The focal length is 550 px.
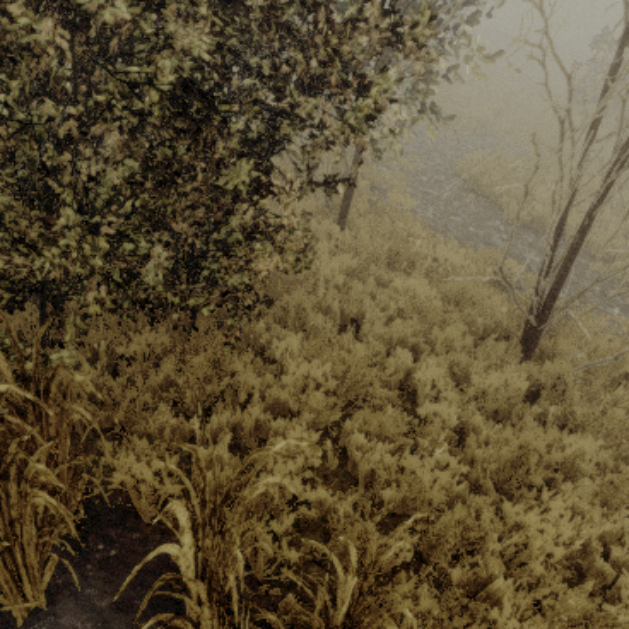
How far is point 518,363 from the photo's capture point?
21.9ft

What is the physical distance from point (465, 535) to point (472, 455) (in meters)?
1.12

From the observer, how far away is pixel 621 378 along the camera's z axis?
700cm

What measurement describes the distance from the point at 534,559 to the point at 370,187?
9.37 m

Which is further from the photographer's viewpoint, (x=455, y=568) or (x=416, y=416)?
(x=416, y=416)

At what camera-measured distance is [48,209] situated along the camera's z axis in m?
4.40

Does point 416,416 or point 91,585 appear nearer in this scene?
point 91,585

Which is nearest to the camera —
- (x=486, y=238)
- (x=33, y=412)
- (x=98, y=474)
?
(x=33, y=412)

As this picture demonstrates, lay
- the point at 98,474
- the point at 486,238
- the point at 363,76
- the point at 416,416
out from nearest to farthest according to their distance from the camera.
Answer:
the point at 98,474 → the point at 363,76 → the point at 416,416 → the point at 486,238

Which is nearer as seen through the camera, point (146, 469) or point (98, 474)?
point (146, 469)

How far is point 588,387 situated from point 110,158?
18.8 ft

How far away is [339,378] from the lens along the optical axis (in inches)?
227

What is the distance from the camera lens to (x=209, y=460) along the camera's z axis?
4.48 metres

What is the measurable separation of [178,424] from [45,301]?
1627mm

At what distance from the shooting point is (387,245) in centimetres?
894

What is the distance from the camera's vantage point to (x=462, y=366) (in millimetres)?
6540

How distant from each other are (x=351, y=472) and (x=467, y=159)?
12.0m

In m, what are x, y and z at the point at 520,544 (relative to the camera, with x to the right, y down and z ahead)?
(1.67, 1.87, 4.20)

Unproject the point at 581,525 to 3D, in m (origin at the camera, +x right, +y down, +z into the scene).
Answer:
(2.33, 1.85, 4.55)

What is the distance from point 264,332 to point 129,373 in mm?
1654

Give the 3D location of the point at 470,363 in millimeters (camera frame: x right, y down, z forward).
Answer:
(1845, 606, 6437)

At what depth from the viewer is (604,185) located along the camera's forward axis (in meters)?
5.53

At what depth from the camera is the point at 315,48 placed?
420cm
